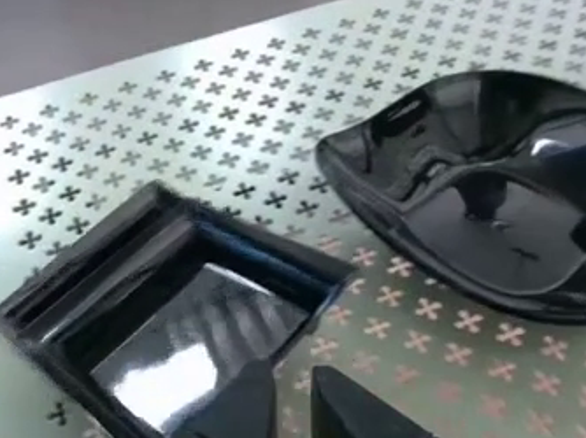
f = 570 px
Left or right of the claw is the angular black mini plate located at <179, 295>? left
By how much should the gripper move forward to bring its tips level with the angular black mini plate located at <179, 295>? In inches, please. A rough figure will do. 2
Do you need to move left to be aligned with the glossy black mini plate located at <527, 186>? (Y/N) N
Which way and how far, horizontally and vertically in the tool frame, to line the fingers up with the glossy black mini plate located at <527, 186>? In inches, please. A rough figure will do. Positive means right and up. [3, 1]
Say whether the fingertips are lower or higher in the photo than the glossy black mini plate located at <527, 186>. lower
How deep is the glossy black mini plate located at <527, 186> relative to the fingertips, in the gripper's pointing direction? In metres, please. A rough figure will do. 0.06
